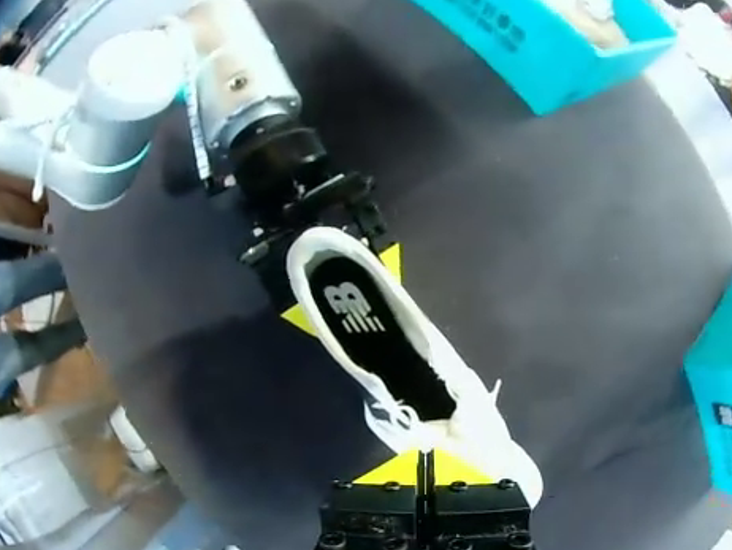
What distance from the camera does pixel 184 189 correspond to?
13.98 inches

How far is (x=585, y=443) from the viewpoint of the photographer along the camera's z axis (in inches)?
12.06

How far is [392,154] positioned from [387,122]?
0.144 ft

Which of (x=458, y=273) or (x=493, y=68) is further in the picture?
(x=493, y=68)

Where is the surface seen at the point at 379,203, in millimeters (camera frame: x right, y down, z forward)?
(12, -75, 346)

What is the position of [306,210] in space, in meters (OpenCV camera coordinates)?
(-0.051, -0.055, 0.275)

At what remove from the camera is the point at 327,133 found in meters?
0.358

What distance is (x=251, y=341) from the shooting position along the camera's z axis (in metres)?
0.331

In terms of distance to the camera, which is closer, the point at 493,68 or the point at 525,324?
the point at 525,324

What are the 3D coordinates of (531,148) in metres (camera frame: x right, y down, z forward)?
(0.193, -0.164, 0.352)

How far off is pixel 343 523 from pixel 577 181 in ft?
1.410

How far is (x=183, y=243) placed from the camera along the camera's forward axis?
0.347 metres

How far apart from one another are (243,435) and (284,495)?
8.3 cm

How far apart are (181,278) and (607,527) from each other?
0.671 metres

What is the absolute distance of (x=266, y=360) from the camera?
0.328 meters

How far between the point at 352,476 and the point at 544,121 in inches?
19.22

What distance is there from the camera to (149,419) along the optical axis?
322 mm

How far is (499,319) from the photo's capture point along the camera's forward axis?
12.93 inches

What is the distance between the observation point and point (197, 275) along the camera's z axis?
34.1 centimetres

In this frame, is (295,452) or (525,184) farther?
(525,184)

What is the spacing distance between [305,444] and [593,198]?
0.451 metres
